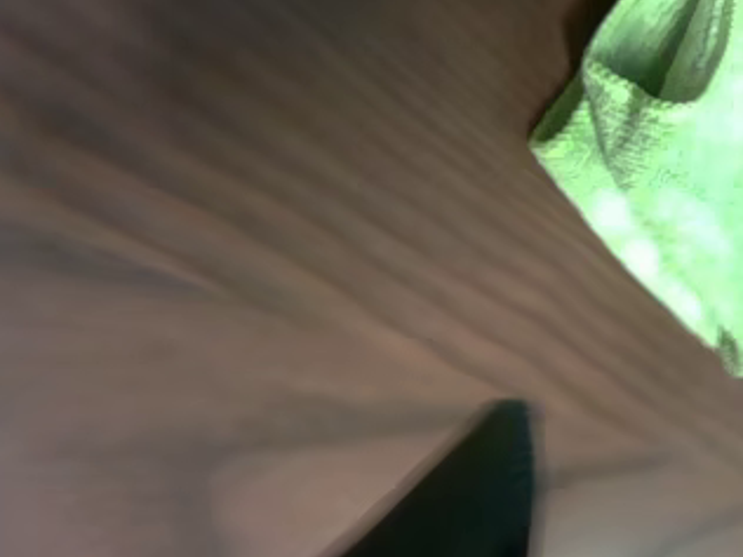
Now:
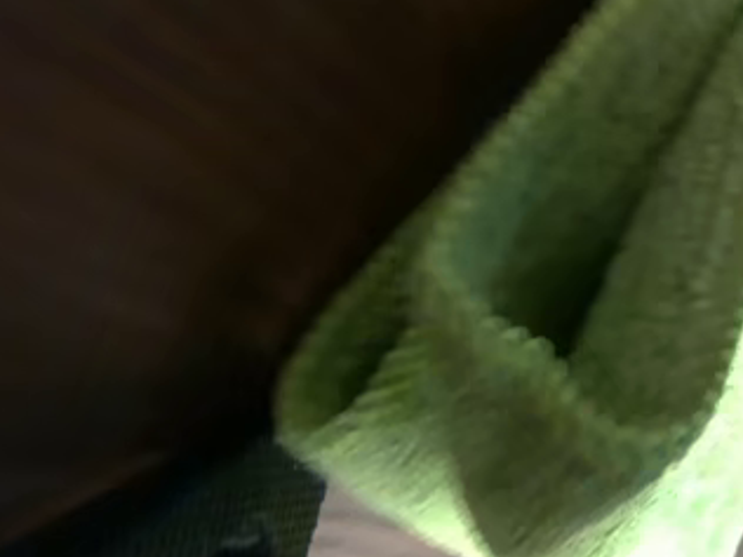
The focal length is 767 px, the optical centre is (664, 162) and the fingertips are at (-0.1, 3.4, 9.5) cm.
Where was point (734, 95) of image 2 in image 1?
out of view
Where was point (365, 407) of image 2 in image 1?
[566, 132]
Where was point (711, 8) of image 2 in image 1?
out of view
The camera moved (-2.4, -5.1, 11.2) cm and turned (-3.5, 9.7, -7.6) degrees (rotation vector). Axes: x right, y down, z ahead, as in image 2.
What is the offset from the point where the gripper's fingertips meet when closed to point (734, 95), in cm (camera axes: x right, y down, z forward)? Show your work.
In image 1: out of view, so can't triangulate
Estimated depth ≈ 9.8 cm
Right of the camera = (x - centre x) · depth / focal length = (734 - 664) · 9.8 / 767 = 0.9 cm
Down from the camera = (y - centre y) · depth / focal length = (95 - 162) · 9.8 / 767 = -0.9 cm
From the fingertips = (right, down, depth) - fingertips = (0.9, -0.9, 9.8) - (-0.1, 3.4, 9.5) = (1.0, -4.3, 0.3) cm
If I closed now, would that point be between the fingertips? no
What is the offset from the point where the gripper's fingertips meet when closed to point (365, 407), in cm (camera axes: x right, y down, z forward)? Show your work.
In image 1: (566, 132)
Lens distortion: small
With the camera's turn undone = (566, 132) rotated by (3.5, -9.7, 7.6) degrees = (438, 61)
Parallax in y = 61 - 407 = -346 px
Pixels from centre = 61 - 162 = -101 px
Depth = (focal length · move down - pixels from centre · move ahead) / parallax = (767 · (-5.1) - (-101) · 11.2) / (-346) = (-3911.7 - (-1131.2)) / (-346) = -2780.5 / (-346) = 8.0 cm
Right of the camera = (x - centre x) · depth / focal length = (365 - 664) · 8.0 / 767 = -3.1 cm
Down from the camera = (y - centre y) · depth / focal length = (407 - 162) · 8.0 / 767 = 2.6 cm
From the fingertips = (right, down, depth) - fingertips = (-3.1, 2.6, 8.0) - (-0.1, 3.4, 9.5) = (-3.0, -0.8, -1.5) cm
If I closed now, would that point be between the fingertips? maybe
